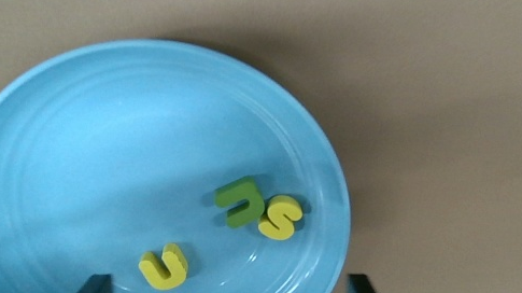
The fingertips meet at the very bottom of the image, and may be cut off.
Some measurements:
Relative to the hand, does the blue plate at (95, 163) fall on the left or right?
left
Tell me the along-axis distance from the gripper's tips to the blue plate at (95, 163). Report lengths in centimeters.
5.8
